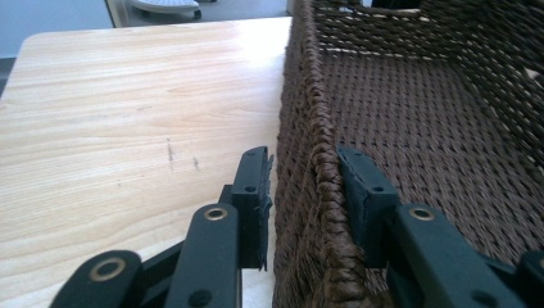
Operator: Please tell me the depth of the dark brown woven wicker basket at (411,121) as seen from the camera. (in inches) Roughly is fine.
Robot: 12 in
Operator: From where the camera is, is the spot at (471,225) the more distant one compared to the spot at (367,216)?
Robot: yes
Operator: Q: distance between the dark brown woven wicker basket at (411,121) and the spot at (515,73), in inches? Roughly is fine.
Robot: 5 in
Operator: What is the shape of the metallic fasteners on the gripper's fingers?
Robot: Round, like small discs
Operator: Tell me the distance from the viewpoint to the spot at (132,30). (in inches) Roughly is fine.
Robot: 16 in
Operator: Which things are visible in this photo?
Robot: A dark brown woven basket, a light wooden table, a black gripper and part of a whitish object in the background are visible.
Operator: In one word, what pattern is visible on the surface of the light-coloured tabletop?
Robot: Woodgrain
